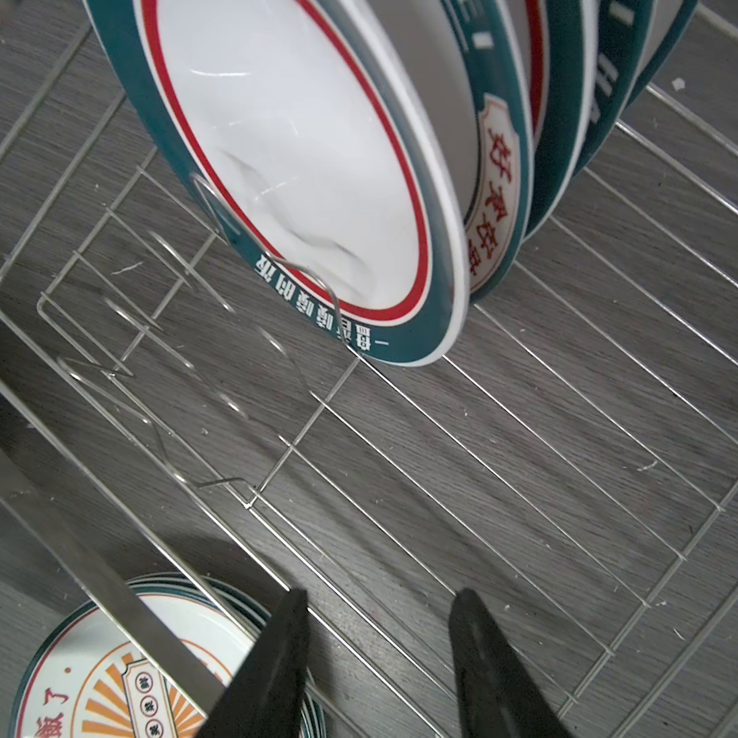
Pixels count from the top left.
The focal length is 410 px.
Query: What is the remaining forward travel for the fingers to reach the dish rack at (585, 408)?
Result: 5.7 inches
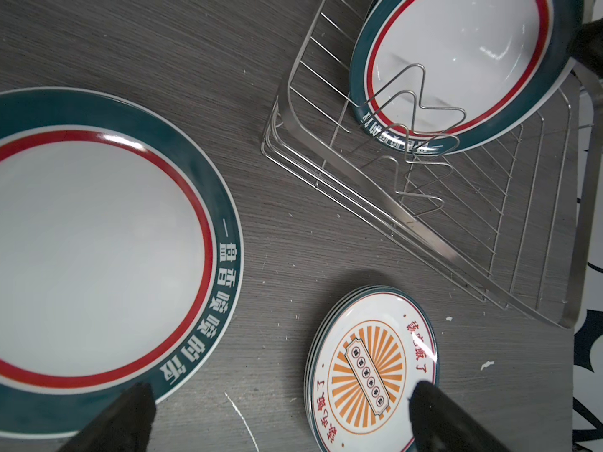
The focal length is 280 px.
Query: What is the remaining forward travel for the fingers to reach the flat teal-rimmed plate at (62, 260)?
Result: 4.0 inches
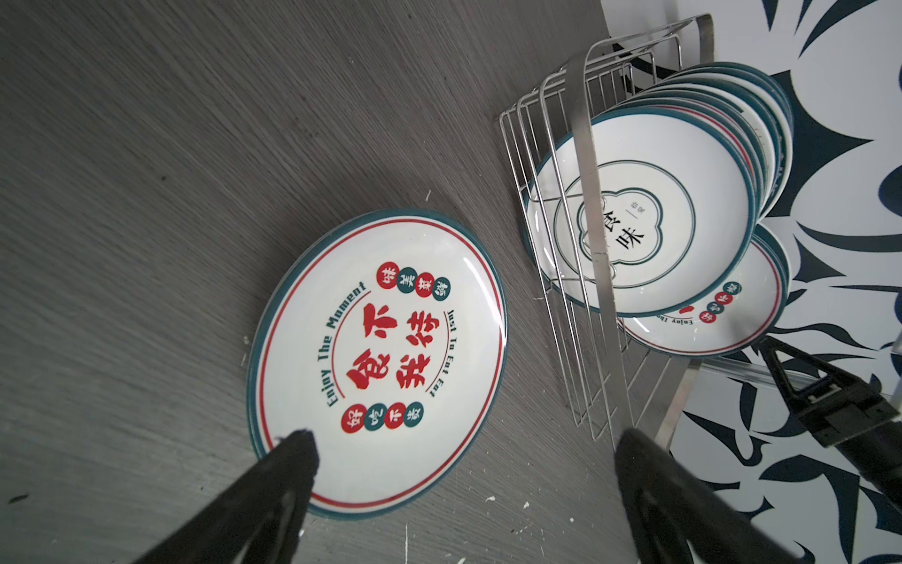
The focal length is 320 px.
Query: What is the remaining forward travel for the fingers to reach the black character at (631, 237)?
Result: 8.3 inches
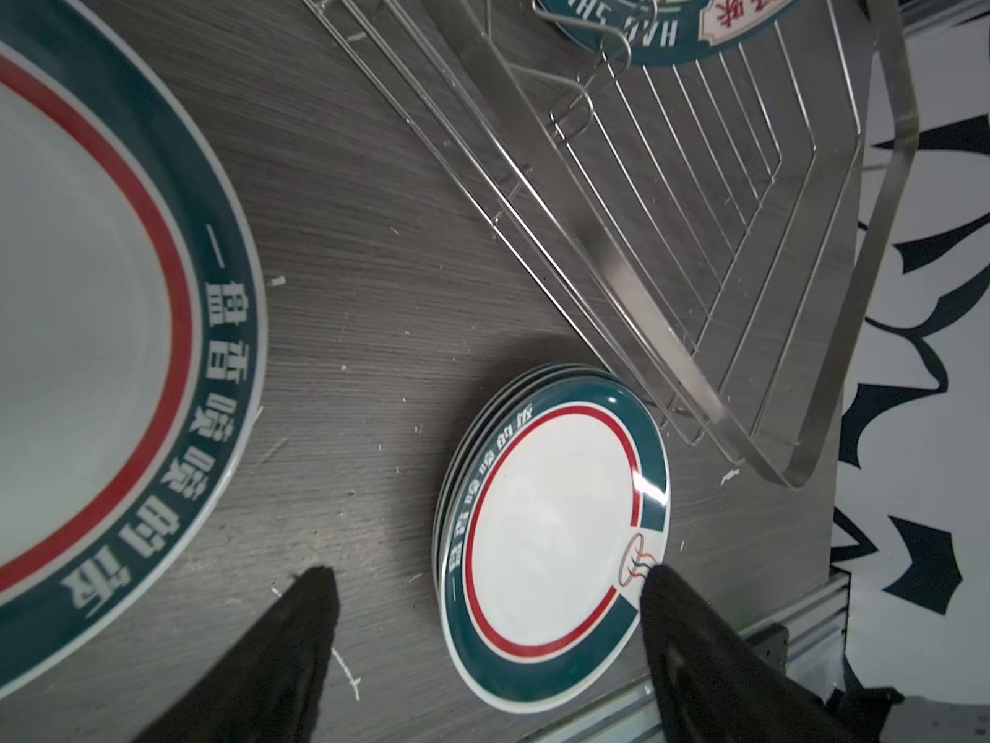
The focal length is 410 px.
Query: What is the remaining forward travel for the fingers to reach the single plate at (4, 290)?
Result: 2.3 inches
